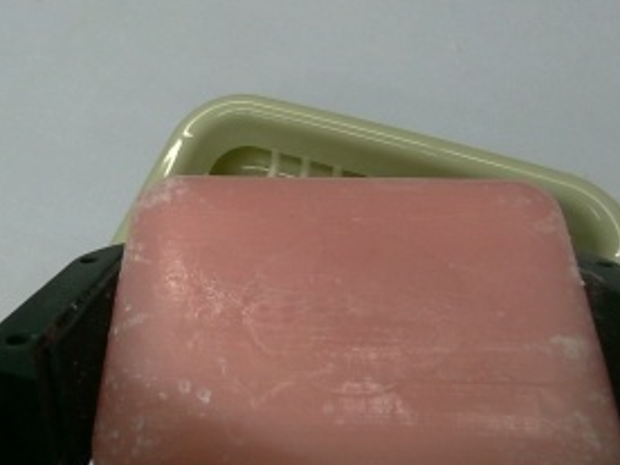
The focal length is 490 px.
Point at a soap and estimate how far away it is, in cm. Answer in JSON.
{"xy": [356, 358], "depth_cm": 6.7}
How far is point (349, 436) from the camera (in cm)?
6.3
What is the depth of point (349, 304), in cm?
7.1
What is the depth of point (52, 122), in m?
0.193
